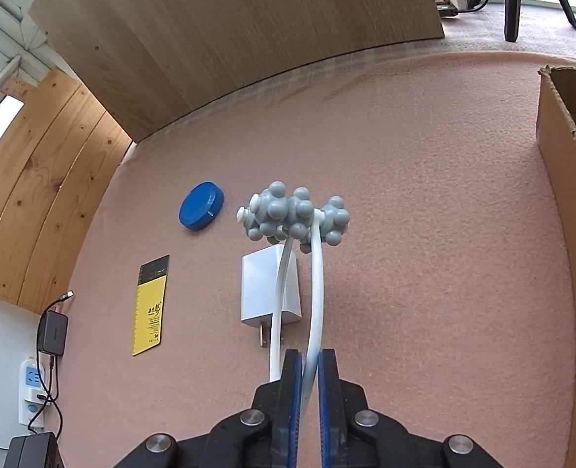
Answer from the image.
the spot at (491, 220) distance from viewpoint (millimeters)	156
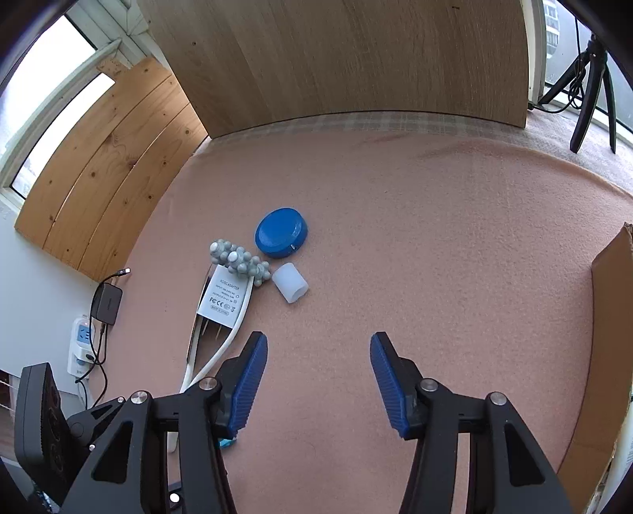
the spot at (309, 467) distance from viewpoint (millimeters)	140
